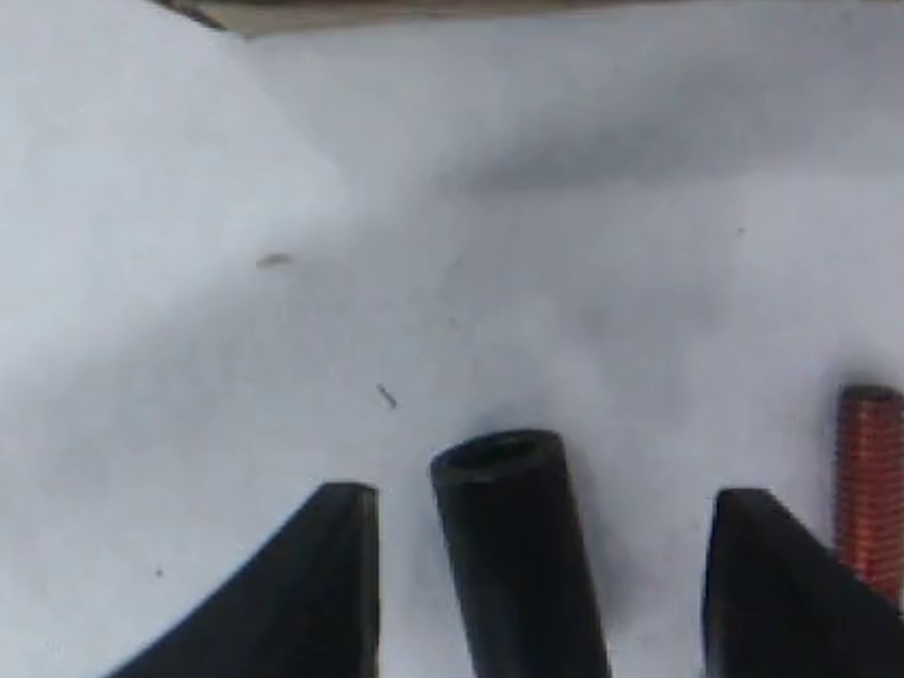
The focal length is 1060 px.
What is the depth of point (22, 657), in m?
0.15
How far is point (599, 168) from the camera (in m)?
0.15
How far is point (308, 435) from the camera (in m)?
0.15
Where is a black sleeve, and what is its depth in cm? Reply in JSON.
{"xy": [521, 571], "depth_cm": 13.5}
